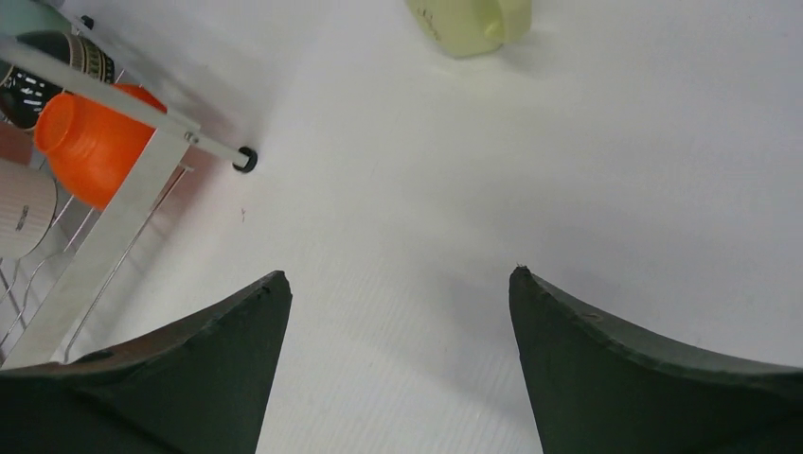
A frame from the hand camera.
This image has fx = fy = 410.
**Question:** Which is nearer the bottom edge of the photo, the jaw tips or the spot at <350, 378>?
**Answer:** the spot at <350, 378>

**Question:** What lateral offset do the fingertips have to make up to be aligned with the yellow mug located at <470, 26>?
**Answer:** 4.4 centimeters right

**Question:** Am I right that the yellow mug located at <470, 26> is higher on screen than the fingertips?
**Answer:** yes

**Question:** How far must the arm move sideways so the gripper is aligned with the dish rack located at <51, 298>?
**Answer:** 26.9 centimeters left

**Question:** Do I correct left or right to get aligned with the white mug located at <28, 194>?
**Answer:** left

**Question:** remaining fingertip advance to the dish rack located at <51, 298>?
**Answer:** 7.7 centimeters

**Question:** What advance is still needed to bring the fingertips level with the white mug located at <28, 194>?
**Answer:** 17.5 centimeters

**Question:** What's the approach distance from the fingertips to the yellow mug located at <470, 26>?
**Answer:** 18.1 centimeters

